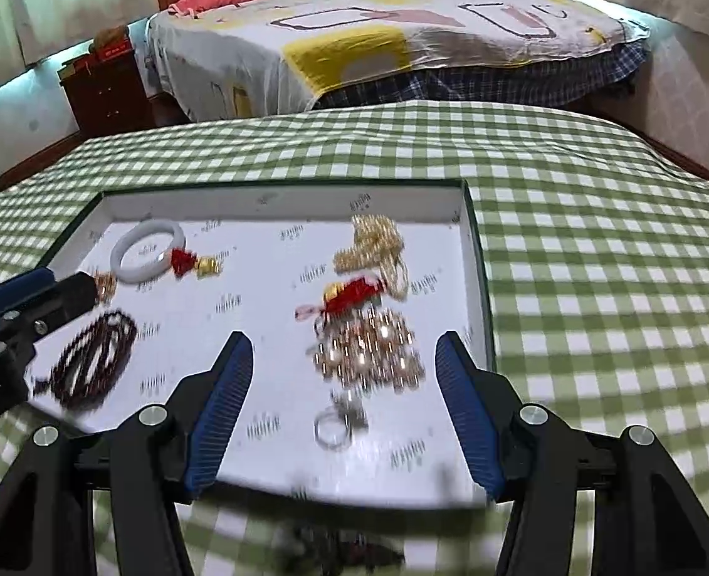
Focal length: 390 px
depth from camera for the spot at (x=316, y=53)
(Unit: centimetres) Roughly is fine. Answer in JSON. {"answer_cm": 50}
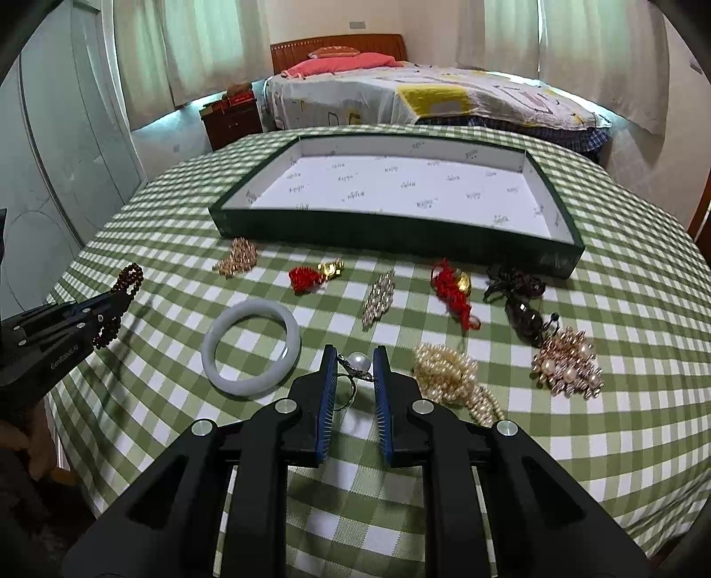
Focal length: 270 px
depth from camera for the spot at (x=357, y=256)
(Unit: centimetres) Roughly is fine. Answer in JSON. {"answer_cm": 22}
